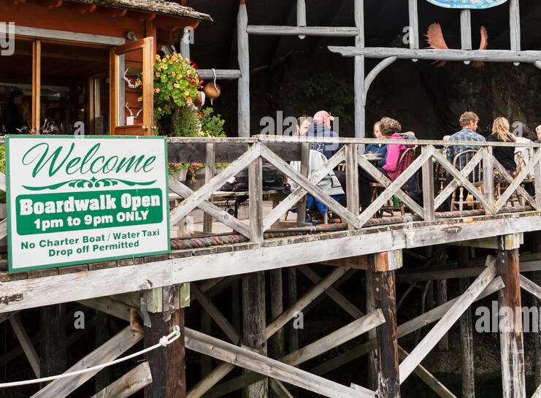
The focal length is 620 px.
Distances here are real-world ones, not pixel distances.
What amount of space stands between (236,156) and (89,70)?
4.99m

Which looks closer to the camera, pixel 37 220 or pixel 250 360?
pixel 37 220

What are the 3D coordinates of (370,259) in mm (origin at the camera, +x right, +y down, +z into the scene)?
(1035, 622, 6350)

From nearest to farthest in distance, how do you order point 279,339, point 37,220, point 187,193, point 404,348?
point 37,220, point 187,193, point 279,339, point 404,348

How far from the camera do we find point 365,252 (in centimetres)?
615

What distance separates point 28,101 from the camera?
35.8 ft

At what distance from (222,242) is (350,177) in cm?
148

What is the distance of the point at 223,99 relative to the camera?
58.4 ft

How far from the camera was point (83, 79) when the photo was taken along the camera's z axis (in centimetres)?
1019

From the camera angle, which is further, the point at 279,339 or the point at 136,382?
the point at 279,339

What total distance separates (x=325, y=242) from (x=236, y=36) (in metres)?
8.09

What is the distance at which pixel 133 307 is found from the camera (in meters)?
5.10

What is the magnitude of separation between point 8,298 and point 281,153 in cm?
260

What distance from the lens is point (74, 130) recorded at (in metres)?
10.5

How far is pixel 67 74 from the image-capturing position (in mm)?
10329

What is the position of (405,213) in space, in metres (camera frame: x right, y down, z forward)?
(1.57, 0.17, 7.08)

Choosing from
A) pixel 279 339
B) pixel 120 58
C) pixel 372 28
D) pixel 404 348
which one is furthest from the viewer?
pixel 372 28

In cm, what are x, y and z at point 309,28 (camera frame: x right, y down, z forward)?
(73, -323, 1150)

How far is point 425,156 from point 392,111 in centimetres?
1320

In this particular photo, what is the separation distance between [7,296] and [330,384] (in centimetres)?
328

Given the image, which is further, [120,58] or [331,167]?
[120,58]

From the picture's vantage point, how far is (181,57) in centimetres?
858

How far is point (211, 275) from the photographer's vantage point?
16.8ft
